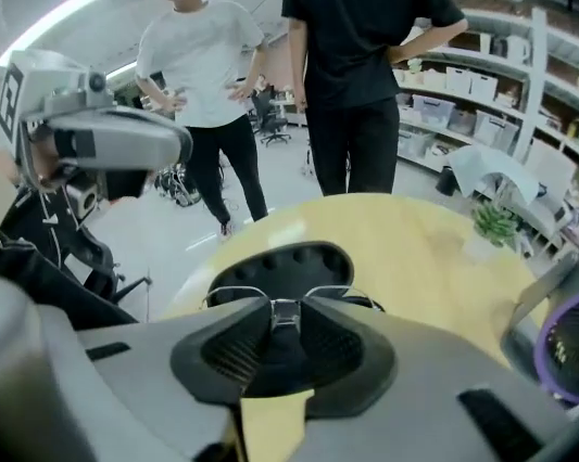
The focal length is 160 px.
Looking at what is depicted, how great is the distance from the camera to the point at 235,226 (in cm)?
139.9

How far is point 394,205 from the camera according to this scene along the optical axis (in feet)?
0.926

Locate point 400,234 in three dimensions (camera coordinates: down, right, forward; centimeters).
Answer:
(0.9, 17.5, 23.3)

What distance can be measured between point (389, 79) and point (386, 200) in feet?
1.934

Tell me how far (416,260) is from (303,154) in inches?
97.81

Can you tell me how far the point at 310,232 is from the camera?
0.261 meters

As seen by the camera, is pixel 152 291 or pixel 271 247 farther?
pixel 152 291

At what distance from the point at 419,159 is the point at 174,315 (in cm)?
236.7

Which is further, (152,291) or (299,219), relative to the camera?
(152,291)

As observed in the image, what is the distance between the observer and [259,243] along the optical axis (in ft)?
0.838

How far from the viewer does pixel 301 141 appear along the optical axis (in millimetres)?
2824

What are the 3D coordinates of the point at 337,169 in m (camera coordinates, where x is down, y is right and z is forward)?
(-0.330, 0.262, 0.836)

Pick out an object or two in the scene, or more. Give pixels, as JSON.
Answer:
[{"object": "glasses", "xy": [286, 312]}]

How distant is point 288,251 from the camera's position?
0.611 feet

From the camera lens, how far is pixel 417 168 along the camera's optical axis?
1.714 meters

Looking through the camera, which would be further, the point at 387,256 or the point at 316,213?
the point at 316,213

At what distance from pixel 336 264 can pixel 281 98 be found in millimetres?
4632

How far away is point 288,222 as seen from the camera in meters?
0.283
